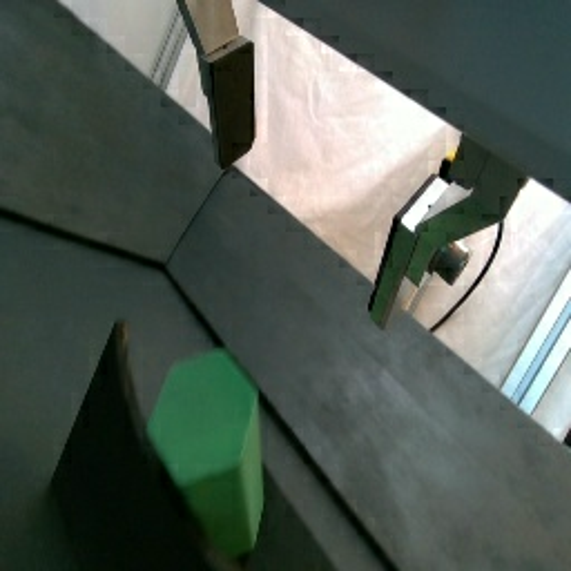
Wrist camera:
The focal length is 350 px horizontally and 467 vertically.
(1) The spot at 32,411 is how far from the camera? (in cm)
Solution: 19.9 cm
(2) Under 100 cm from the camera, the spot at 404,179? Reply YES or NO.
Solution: YES
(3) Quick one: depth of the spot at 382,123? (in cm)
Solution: 62.1 cm
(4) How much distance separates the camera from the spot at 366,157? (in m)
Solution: 0.616 m
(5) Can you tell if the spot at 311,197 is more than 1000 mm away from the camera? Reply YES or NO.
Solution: NO
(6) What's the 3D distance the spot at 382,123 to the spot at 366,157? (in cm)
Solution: 5.5 cm
